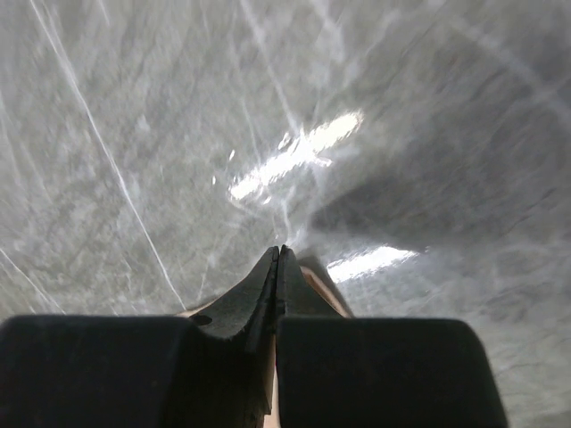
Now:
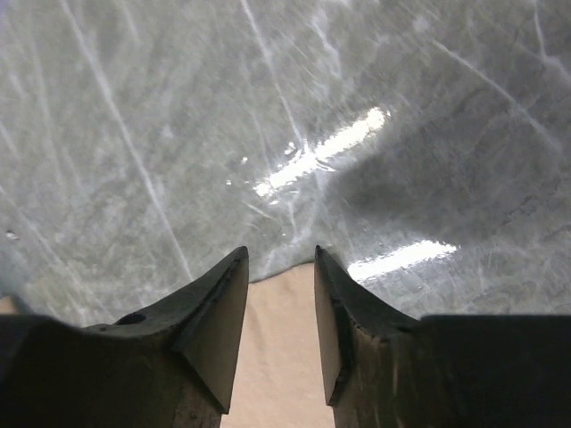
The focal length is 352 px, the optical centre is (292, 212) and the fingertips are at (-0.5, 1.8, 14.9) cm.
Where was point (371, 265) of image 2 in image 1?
[374, 267]
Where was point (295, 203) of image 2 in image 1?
[290, 202]
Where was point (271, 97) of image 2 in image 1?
[263, 83]
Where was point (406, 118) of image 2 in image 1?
[417, 104]
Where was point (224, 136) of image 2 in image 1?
[208, 129]
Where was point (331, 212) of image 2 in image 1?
[330, 211]
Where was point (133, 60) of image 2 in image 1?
[102, 42]
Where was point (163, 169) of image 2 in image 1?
[139, 167]
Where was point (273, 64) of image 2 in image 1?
[266, 46]
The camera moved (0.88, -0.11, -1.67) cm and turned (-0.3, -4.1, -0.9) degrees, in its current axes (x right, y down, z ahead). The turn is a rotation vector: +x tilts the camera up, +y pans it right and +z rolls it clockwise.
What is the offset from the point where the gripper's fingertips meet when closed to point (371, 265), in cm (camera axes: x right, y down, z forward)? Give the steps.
Same point in image 1: (374, 267)
Lens distortion: small
With the camera's turn undone = (374, 267) rotated by (0.3, 4.1, 0.9) degrees = (400, 268)
Disparity in x = 400 − 371 = 29 px
Pixels from centre = 400 − 292 = 108 px
Depth = (focal length × move right − pixels from centre × move ahead) / disparity = (352 × 0.88 − 108 × (-1.67)) / 29 = (309.76 − (-180.36)) / 29 = 490.12 / 29 = 16.9 cm
Right of the camera = (x − centre x) × depth / focal length = (371 − 292) × 16.9 / 352 = 3.8 cm
Down from the camera = (y − centre y) × depth / focal length = (265 − 212) × 16.9 / 352 = 2.5 cm
Offset = (right, down, depth) − fingertips = (3.8, 2.5, 16.9) − (-0.5, 1.8, 14.9) = (4.3, 0.7, 2.0) cm
Would closing now pinch that exact spot? no
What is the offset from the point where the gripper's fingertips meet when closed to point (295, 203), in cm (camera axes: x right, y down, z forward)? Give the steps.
Same point in image 1: (290, 202)
Lens distortion: small
With the camera's turn undone = (290, 202) rotated by (0.3, 4.1, 0.9) degrees = (315, 200)
Disparity in x = 315 − 295 = 20 px
Pixels from centre = 315 − 292 = 23 px
Depth = (focal length × move right − pixels from centre × move ahead) / disparity = (352 × 0.88 − 23 × (-1.67)) / 20 = (309.76 − (-38.41)) / 20 = 348.17 / 20 = 17.4 cm
Right of the camera = (x − centre x) × depth / focal length = (295 − 292) × 17.4 / 352 = 0.1 cm
Down from the camera = (y − centre y) × depth / focal length = (203 − 212) × 17.4 / 352 = -0.4 cm
Offset = (right, down, depth) − fingertips = (0.1, -0.4, 17.4) − (-0.5, 1.8, 14.9) = (0.6, -2.2, 2.5) cm
Would closing now pinch that exact spot? no
